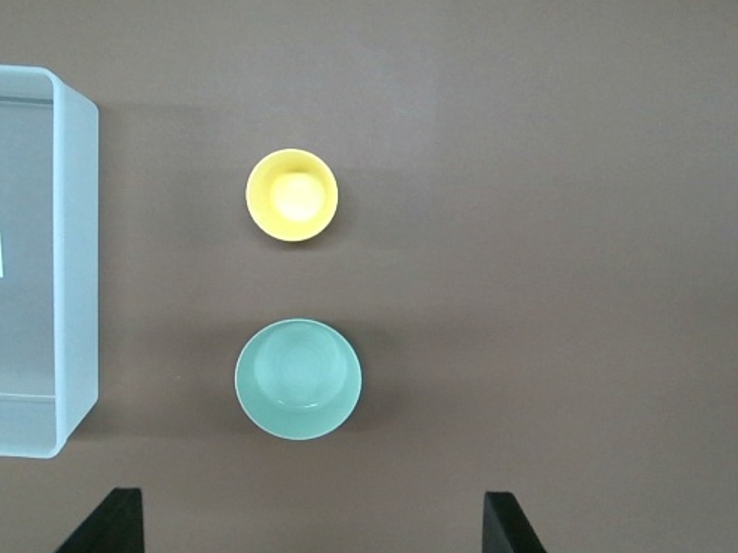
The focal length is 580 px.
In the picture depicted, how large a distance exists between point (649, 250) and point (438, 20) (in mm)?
313

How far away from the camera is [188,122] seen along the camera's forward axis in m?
0.55

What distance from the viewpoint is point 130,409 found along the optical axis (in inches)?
22.99

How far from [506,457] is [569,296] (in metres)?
0.18

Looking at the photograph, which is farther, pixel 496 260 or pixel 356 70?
pixel 496 260

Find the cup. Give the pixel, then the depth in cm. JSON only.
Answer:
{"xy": [290, 193], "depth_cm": 55.4}

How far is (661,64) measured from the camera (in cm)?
56.8

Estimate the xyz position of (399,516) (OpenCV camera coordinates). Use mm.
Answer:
(33, 260, 620)

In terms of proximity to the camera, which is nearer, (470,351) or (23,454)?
(23,454)

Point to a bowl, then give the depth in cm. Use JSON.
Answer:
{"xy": [299, 381], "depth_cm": 59.3}

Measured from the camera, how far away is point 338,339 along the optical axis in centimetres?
57.7

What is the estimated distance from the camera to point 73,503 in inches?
23.40

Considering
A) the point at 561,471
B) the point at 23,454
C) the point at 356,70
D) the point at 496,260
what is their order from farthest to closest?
the point at 561,471, the point at 496,260, the point at 356,70, the point at 23,454

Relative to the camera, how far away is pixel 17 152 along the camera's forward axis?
539mm

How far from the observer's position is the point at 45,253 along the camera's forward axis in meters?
0.56

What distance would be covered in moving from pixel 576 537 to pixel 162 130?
0.61 m

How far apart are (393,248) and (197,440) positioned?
0.28 meters

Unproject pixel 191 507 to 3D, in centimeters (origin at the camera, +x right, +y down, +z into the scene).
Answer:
(-18.9, 24.7, 60.4)

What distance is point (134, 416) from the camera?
58.5 centimetres
